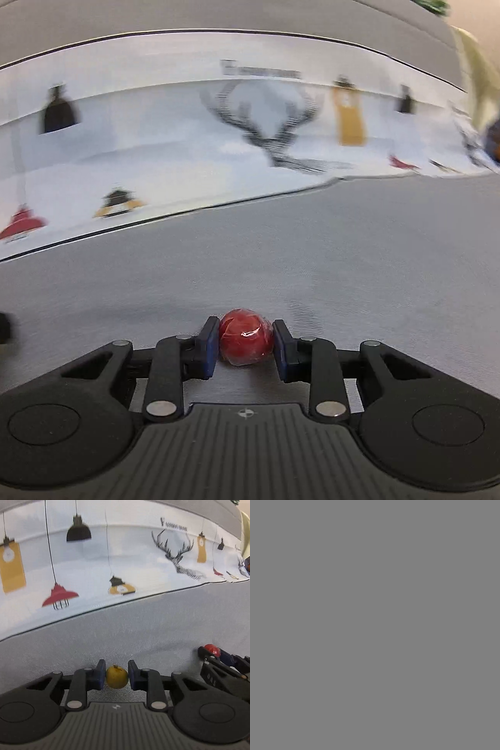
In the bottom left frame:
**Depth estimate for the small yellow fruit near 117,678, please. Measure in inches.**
4.7 in

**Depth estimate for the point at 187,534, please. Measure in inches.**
15.1 in

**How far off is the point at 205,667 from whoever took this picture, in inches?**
6.3 in

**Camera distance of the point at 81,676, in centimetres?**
8.8 cm

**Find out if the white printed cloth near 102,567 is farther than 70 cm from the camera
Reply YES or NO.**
NO

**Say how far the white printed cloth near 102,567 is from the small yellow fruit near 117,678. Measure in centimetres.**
28.1 cm

